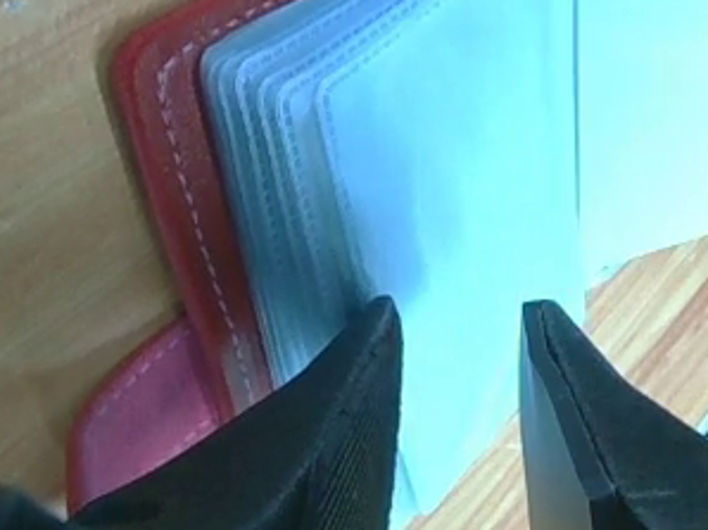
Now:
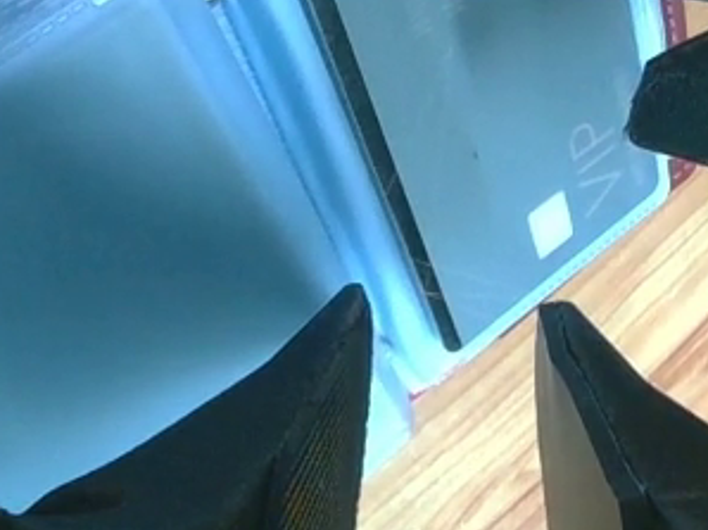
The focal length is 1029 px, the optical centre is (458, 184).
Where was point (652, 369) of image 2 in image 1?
[674, 323]
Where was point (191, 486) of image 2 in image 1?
on the gripper
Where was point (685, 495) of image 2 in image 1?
on the gripper
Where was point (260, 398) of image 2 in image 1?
on the gripper
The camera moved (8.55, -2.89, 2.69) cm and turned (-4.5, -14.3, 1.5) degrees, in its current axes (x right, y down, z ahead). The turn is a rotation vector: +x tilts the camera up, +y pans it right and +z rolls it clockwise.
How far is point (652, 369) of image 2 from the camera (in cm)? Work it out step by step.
Same point in image 1: (674, 323)
Lens distortion: small
Without the rotation = (674, 323) rotated by (4.5, 14.3, -1.5) degrees = (963, 240)
Shift in x = 963 - 652 = 311 px
Pixels from centre = 963 - 458 = 505 px
Depth = (focal length * move right - pixels from centre * move ahead) / shift = (1029 * 8.55 - 505 * 2.69) / 311 = (8797.95 - 1358.45) / 311 = 7439.5 / 311 = 23.9 cm
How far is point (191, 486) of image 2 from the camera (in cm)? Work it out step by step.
Same point in image 1: it moves with the camera, so can't triangulate
Estimated depth ≈ 7.7 cm
